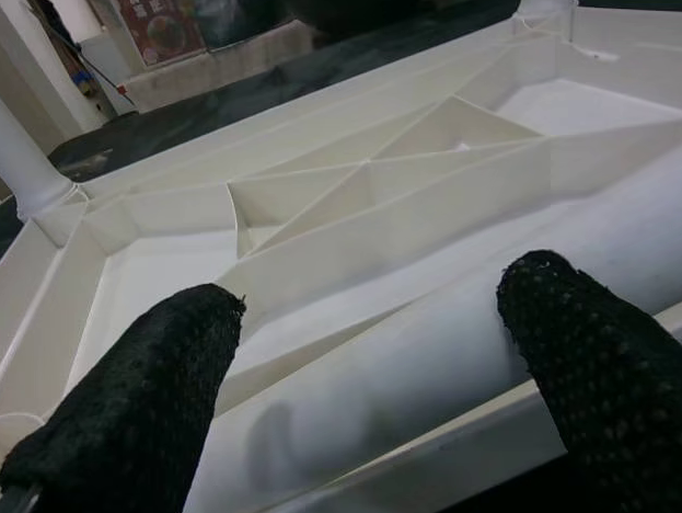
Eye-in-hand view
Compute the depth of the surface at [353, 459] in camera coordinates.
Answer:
0.114 metres
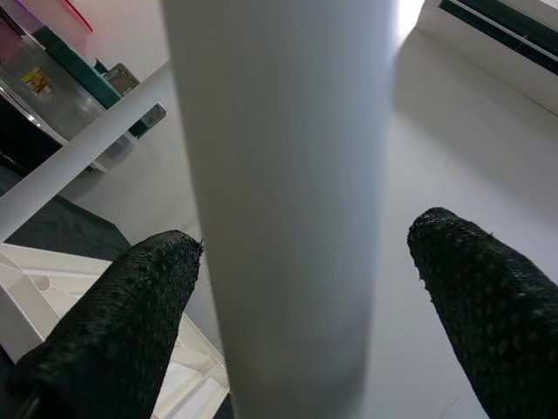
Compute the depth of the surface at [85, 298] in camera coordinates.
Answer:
0.067 metres
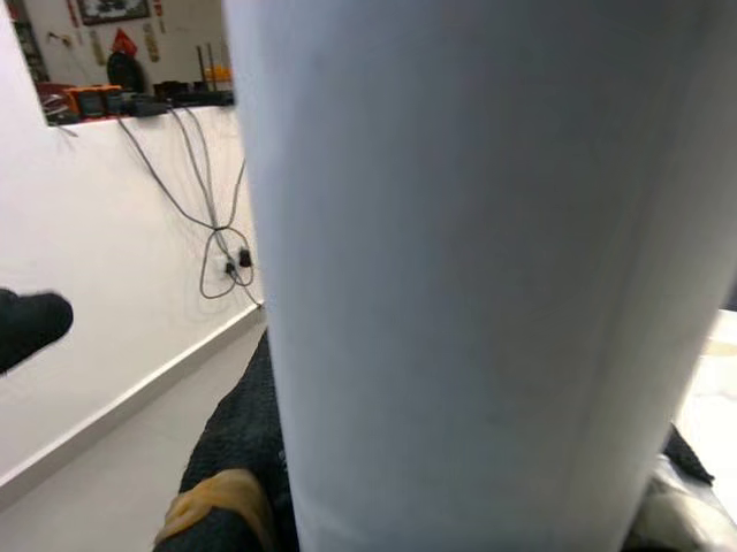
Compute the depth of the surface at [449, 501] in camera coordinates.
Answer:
0.056 metres
